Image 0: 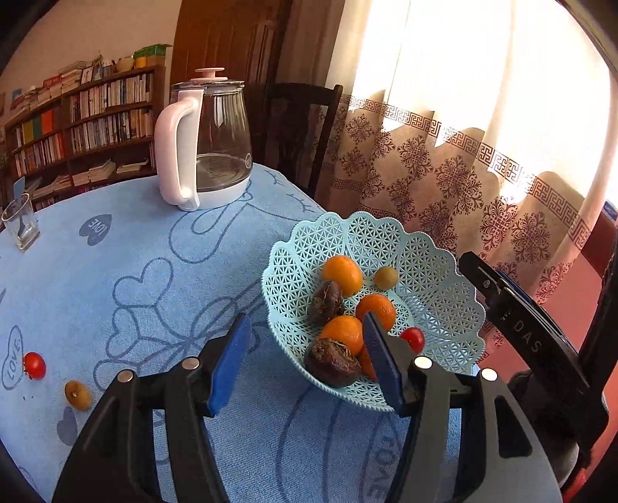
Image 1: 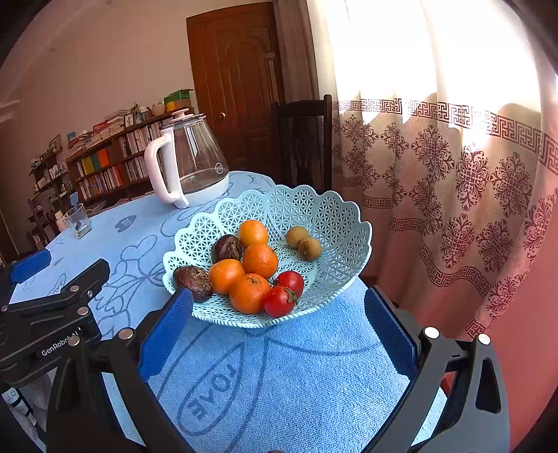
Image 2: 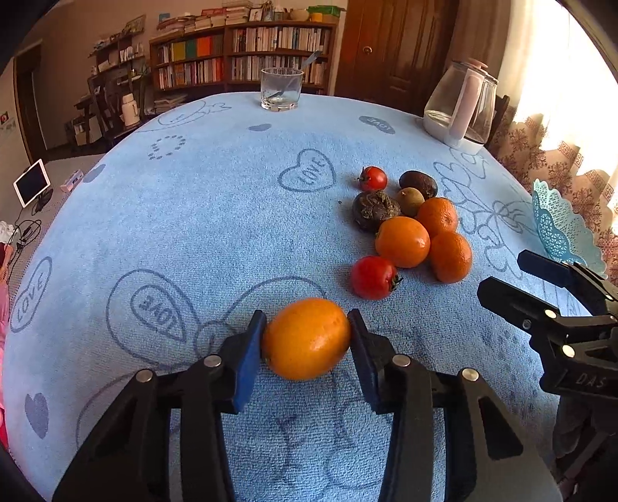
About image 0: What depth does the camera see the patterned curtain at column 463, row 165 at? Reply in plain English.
Estimated at 56.2 cm.

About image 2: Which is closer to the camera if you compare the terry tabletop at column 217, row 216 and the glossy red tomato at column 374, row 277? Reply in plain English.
Pretty sure it's the glossy red tomato.

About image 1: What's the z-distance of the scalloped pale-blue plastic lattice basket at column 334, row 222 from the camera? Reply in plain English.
Roughly 25.0 cm.

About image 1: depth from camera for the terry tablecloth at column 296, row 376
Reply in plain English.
The depth is 13.3 cm.

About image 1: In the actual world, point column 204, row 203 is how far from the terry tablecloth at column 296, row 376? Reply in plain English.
Estimated: 38.2 cm.

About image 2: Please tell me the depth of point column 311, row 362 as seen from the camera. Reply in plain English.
Maybe 9.4 cm.

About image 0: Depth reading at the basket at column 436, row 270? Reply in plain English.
Around 24.7 cm.

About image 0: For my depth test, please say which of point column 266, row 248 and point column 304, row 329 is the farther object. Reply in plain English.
It would be point column 266, row 248.

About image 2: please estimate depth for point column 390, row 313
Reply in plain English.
I'd estimate 14.4 cm.

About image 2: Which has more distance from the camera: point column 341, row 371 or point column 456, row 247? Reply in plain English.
Point column 456, row 247 lies farther out.

